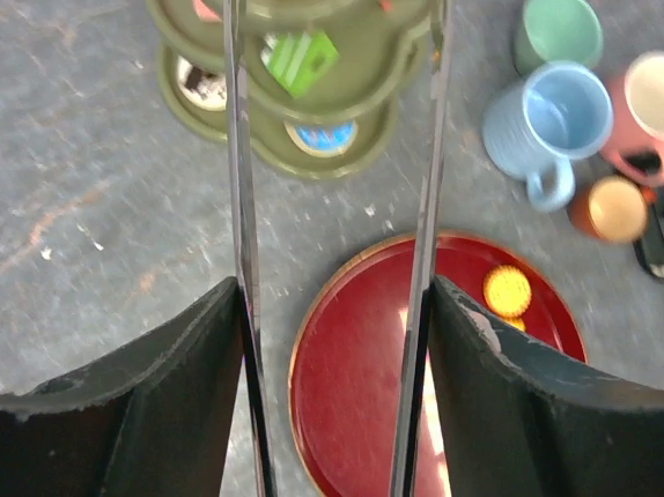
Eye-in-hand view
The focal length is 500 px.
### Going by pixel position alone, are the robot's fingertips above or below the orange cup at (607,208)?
Below.

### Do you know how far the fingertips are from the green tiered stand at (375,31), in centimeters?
29.1 cm.

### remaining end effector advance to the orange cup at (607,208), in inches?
9.5 in.

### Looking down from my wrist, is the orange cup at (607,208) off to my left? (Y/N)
N.

